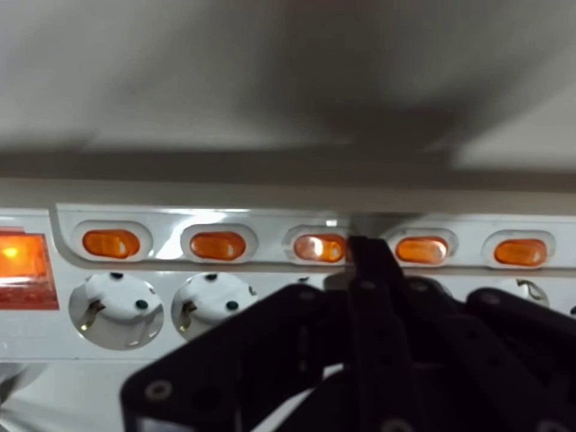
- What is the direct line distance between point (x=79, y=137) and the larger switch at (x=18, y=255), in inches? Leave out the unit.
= 2.2
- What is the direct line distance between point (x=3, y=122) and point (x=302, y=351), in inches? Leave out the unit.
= 6.4
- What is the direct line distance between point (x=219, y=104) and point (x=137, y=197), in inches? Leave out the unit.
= 2.1
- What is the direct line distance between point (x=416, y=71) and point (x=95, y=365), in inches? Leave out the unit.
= 8.8
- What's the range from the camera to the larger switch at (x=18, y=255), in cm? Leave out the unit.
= 17.4
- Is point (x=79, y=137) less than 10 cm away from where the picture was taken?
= Nope.
